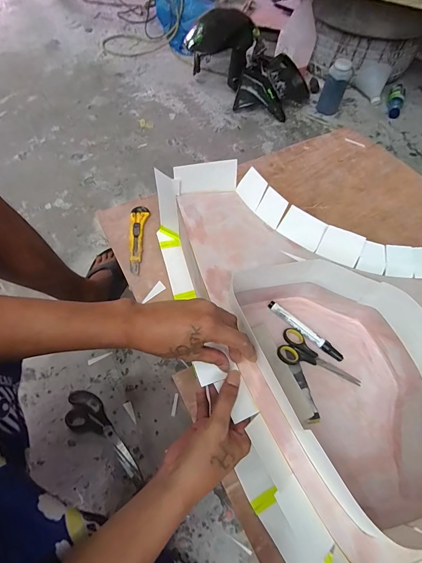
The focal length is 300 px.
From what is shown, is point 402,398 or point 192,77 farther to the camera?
point 192,77

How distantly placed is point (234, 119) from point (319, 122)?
38.0 cm

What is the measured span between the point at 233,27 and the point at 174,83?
330mm

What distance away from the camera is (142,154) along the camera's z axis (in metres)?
1.12

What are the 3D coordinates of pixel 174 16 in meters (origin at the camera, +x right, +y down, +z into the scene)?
(-0.178, -1.293, 1.467)

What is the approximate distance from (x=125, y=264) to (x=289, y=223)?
33.0 cm

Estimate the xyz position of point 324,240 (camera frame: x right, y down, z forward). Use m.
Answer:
(0.185, -0.067, 0.490)

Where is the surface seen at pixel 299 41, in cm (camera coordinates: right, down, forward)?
(39.8, -108.4, 135.6)

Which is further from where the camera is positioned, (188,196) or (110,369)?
(110,369)

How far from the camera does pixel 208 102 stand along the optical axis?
1.31 metres

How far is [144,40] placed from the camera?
5.017 ft

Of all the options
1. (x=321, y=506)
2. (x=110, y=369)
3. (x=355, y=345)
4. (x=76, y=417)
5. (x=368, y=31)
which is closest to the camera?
(x=321, y=506)

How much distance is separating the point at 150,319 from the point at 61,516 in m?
0.22

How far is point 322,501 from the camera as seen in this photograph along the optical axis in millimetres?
334

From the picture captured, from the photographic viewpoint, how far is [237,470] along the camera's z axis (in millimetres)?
450

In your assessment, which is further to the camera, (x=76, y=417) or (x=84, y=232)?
(x=84, y=232)

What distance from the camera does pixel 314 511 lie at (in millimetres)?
332

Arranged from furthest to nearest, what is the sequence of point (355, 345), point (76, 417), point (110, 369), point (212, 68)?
point (212, 68)
point (110, 369)
point (76, 417)
point (355, 345)

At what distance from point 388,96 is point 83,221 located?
1.48 meters

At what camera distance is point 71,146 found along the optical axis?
3.693 feet

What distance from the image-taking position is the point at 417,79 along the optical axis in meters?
1.53

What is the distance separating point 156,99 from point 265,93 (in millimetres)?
464

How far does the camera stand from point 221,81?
1.38 meters
